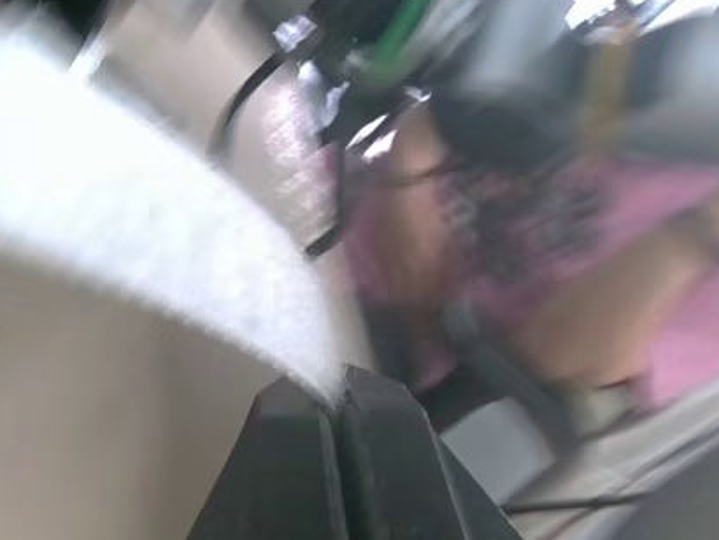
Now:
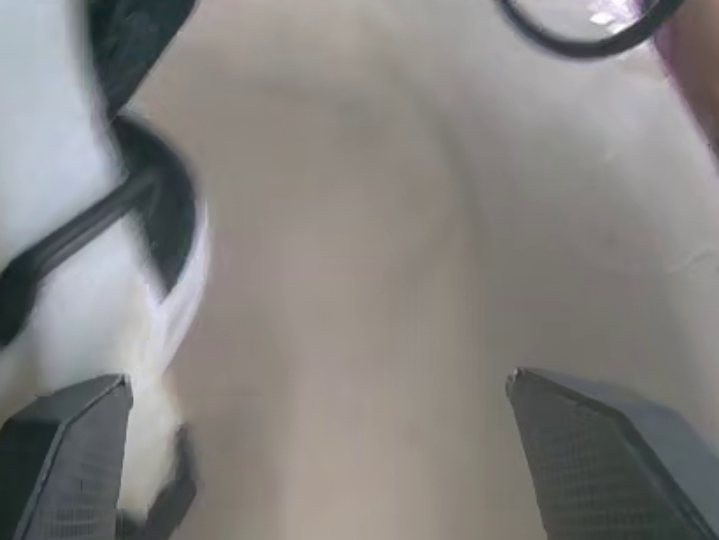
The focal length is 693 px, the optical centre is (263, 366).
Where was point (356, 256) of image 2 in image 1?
[82, 386]
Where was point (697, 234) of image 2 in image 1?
hidden
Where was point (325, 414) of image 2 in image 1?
[33, 527]
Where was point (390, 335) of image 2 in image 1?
[100, 460]
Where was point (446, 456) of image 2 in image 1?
out of view
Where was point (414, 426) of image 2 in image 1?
out of view
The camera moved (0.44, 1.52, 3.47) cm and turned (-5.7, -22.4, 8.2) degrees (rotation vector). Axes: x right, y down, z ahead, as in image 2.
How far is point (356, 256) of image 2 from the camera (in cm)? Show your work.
Same point in image 1: (82, 386)
Lens distortion: small
Corrected for the turn = (82, 386) rotated by (5.7, 22.4, -8.2) degrees = (356, 322)
Shift in y = 322 - 256 = 66 px
Pixels from centre = 322 - 366 = -44 px
Depth = (focal length * move down - pixels from centre * move ahead) / shift = (693 * 1.52 - (-44) * 3.47) / 66 = (1053.36 - (-152.68)) / 66 = 1206.04 / 66 = 18.3 cm
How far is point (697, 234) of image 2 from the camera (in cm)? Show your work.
Same point in image 1: hidden, so can't triangulate
Estimated depth ~ 22.6 cm
